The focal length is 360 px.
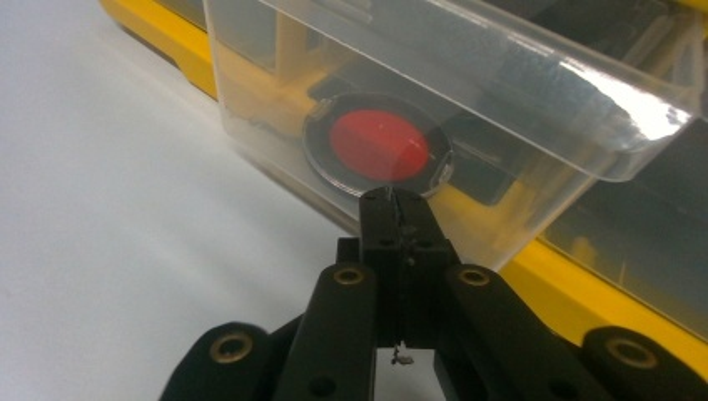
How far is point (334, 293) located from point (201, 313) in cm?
8.2

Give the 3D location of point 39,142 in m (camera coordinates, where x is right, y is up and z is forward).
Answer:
(-0.139, 0.025, 0.159)

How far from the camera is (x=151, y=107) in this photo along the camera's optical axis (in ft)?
0.60

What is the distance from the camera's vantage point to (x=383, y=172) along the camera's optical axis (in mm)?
116

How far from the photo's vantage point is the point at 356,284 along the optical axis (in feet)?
0.23

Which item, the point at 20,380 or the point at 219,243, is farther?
the point at 219,243

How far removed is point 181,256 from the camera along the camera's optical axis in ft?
0.46

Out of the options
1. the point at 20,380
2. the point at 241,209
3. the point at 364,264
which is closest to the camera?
the point at 364,264

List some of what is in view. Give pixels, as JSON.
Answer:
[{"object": "red disc", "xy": [378, 147]}, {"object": "clear drawer", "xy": [466, 101]}]

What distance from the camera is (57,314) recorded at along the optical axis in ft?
0.39

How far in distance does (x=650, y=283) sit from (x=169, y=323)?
0.17m

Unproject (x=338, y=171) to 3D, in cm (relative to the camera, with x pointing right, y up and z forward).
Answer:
(-0.5, 0.9, 12.1)

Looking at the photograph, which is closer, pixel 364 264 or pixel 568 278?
pixel 364 264

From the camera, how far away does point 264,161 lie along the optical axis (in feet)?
0.57

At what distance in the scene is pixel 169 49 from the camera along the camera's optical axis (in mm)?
193

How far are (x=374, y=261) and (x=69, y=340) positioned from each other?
0.11 meters

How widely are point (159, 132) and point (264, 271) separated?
0.299 ft

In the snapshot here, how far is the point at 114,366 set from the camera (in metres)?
0.11
